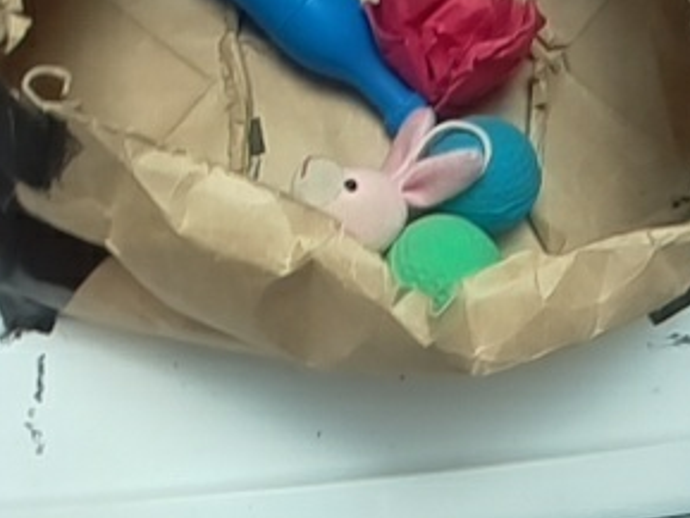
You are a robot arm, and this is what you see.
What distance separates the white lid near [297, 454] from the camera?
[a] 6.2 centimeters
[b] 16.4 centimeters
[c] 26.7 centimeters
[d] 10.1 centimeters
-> [c] 26.7 centimeters
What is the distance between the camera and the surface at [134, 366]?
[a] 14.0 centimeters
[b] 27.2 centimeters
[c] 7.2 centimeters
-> [b] 27.2 centimeters
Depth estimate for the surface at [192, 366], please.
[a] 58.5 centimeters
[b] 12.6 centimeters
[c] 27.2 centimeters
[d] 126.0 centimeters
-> [c] 27.2 centimeters
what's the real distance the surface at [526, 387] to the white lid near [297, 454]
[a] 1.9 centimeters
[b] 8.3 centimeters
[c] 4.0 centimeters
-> [b] 8.3 centimeters
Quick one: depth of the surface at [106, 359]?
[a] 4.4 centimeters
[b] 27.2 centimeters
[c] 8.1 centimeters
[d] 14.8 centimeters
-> [b] 27.2 centimeters
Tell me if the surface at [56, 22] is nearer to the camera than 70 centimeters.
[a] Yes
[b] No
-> [a] Yes
